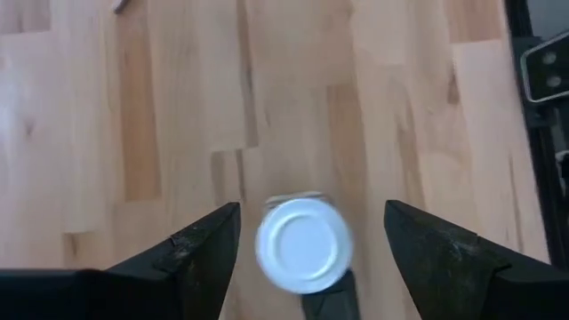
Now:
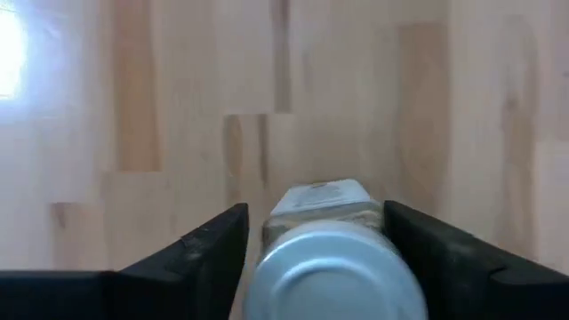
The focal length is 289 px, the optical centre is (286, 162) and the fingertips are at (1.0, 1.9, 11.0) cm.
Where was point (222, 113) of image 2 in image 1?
[209, 151]
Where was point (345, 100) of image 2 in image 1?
[295, 136]
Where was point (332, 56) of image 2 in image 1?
[284, 107]
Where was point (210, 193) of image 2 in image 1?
[202, 211]
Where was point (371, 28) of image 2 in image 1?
[307, 87]
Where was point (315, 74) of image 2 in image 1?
[273, 119]
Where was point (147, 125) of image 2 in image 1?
[149, 163]
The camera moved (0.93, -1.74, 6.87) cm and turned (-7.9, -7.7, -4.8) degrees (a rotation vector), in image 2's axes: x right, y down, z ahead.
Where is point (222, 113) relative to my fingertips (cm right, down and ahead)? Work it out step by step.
In image 1: (209, 151)
Lens distortion: small
Without the rotation = (209, 151) rotated by (7.9, 7.7, 4.8) degrees = (251, 107)
Parallax in x = 251 − 222 = 29 px
Pixels from centre = 251 − 286 = -35 px
Depth = (focal length × move right − pixels from centre × move ahead) / parallax = (289 × 0.93 − (-35) × 6.87) / 29 = (268.77 − (-240.45)) / 29 = 509.22 / 29 = 17.6 cm
Right of the camera = (x − centre x) × depth / focal length = (222 − 286) × 17.6 / 289 = -3.9 cm
Down from the camera = (y − centre y) × depth / focal length = (113 − 162) × 17.6 / 289 = -3.0 cm
From the fingertips = (right, down, depth) − fingertips = (-3.9, -3.0, 17.6) − (1.0, 1.9, 11.0) = (-4.9, -4.9, 6.6) cm
Between the fingers? no
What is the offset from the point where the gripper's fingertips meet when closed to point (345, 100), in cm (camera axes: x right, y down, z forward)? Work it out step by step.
In image 1: (295, 136)
Lens distortion: small
Without the rotation = (295, 136) rotated by (7.9, 7.7, 4.8) degrees = (339, 97)
Parallax in x = 339 − 345 = -6 px, too small to triangulate
Depth by eye ≈ 17.0 cm
Right of the camera = (x − centre x) × depth / focal length = (345 − 286) × 17.0 / 289 = 3.5 cm
Down from the camera = (y − centre y) × depth / focal length = (100 − 162) × 17.0 / 289 = -3.6 cm
From the fingertips = (right, down, depth) − fingertips = (3.5, -3.6, 17.0) − (1.0, 1.9, 11.0) = (2.5, -5.5, 6.0) cm
Between the fingers? no
